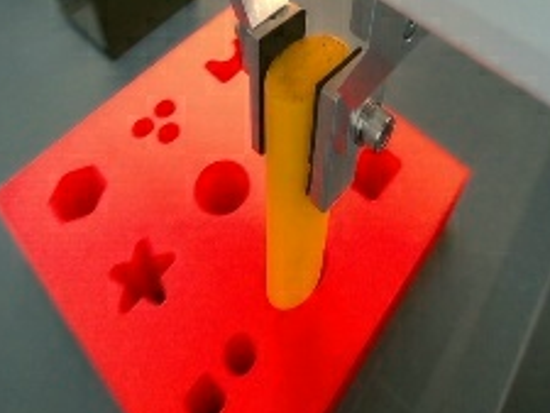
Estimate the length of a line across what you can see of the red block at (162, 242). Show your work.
Actual size ≈ 24.0 cm
Opposite edges: (32, 163), (359, 363)
Size in the image = √((359 − 32)² + (363 − 163)²) = 383 px
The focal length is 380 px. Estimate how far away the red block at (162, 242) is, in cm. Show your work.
Depth = focal length × actual size / size in the image = 380 × 24.0 / 383 = 23.8 cm
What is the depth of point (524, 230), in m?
0.298
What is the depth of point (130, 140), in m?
0.273
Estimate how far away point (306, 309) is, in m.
0.216
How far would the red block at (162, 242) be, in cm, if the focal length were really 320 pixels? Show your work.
Depth = focal length × actual size / size in the image = 320 × 24.0 / 383 = 20.1 cm
